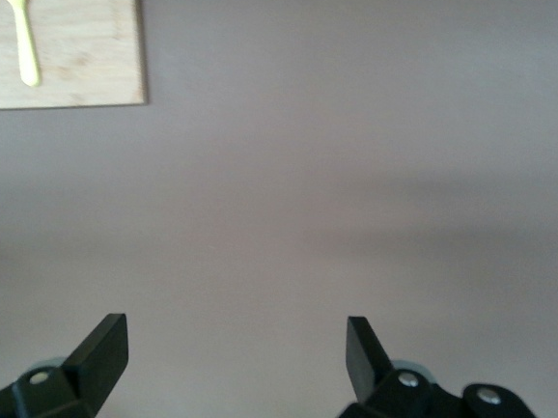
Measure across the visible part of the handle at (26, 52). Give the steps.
Real size: about 10.7 cm
Opposite edges: (20, 8), (32, 86)
Size in pixels = sqrt((32 - 20)^2 + (86 - 8)^2) = 79 px
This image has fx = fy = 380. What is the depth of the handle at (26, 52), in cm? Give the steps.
Depth = focal length * real size / size in pixels = 380 * 10.7 / 79 = 51.5 cm
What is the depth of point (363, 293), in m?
0.576
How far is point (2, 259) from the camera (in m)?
0.615
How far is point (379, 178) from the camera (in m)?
0.538
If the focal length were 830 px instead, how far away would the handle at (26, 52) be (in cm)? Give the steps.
Depth = focal length * real size / size in pixels = 830 * 10.7 / 79 = 112.4 cm
